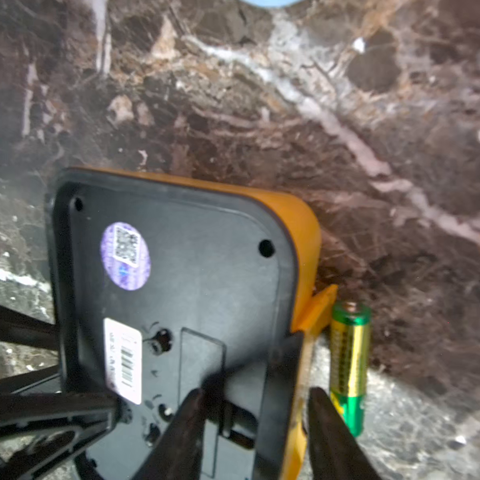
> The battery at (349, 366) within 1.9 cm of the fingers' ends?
nope
